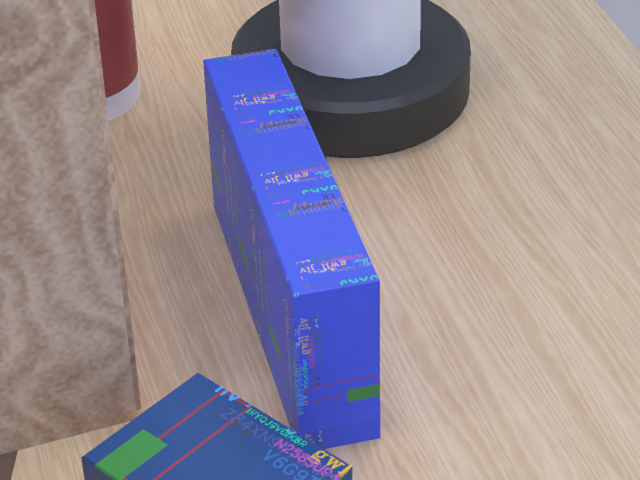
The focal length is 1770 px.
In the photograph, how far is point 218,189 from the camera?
2.885 feet

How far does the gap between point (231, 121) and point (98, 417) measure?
0.484 ft

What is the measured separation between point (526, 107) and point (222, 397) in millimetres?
307

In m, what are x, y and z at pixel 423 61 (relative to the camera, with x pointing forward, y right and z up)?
(0.951, 0.056, 0.096)

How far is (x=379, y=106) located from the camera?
0.921 m

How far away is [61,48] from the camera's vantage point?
0.664 metres

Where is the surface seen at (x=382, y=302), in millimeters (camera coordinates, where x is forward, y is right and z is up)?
(846, 30, -30)

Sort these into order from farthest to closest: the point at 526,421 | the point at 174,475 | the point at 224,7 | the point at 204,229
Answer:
the point at 224,7 → the point at 204,229 → the point at 526,421 → the point at 174,475

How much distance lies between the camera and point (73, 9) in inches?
25.83

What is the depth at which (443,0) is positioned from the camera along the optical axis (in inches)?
42.17

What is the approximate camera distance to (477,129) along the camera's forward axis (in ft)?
3.152

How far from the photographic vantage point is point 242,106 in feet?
2.692

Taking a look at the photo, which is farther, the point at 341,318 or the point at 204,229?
the point at 204,229

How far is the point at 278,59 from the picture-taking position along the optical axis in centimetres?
85.2

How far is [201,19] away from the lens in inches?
41.72

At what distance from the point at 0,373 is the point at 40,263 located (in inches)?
2.25

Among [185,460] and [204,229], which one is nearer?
[185,460]

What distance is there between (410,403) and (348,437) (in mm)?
39

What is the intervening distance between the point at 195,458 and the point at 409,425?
106 millimetres

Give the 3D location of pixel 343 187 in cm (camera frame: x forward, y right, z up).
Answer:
(92.1, 1.2, 2.7)

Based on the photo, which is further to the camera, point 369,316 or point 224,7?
point 224,7

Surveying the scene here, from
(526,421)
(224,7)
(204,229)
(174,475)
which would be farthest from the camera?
(224,7)

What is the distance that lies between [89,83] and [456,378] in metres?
0.231
